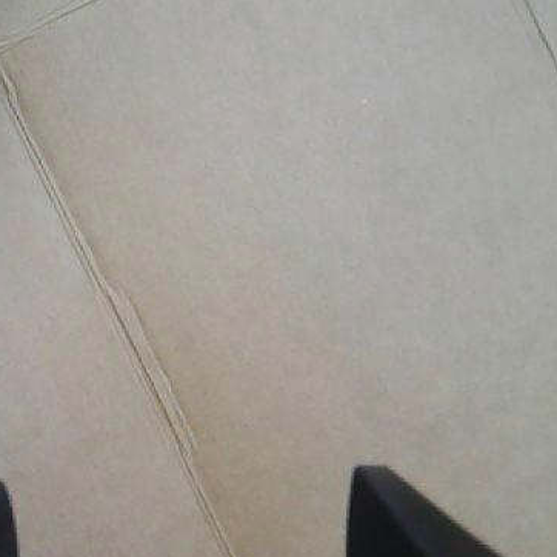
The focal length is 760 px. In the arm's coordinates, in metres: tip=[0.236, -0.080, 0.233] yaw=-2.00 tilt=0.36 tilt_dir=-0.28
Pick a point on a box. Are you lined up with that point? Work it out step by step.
Box: at (151, 370)
Where the gripper would land: (202, 409)
Error right in the picture ~ -0.018 m
Error up in the picture ~ 0.016 m
Picture right, in the arm's axes = (cos(yaw), sin(yaw)) = (cos(-2.00), sin(-2.00)) = (-0.416, -0.909)
Picture up, in the arm's axes = (-sin(yaw), cos(yaw)) = (0.909, -0.416)
Move = error right * picture right + error up * picture up = -0.018 * (-0.416, -0.909) + 0.016 * (0.909, -0.416) = (0.022, 0.010) m
Target = tip + move = (0.236, -0.080) + (0.022, 0.010) = (0.258, -0.070) m
Length of the move = sqrt(0.022**2 + 0.010**2) = 0.024 m
Lined up (within 0.02 m)? 0.024 >= 0.02, so no
